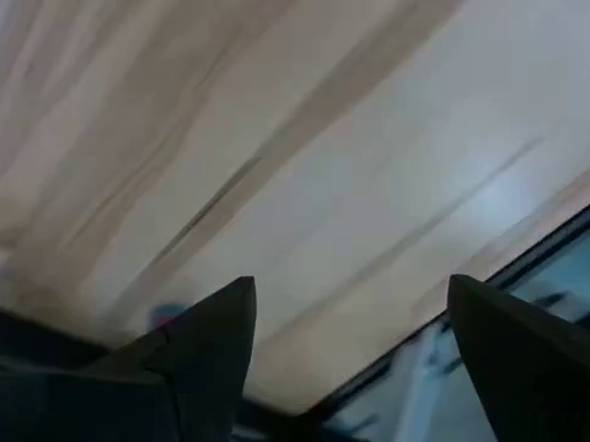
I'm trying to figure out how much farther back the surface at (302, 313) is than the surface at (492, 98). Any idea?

55 millimeters

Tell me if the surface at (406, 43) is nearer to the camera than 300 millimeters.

yes

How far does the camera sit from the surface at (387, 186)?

165 millimeters

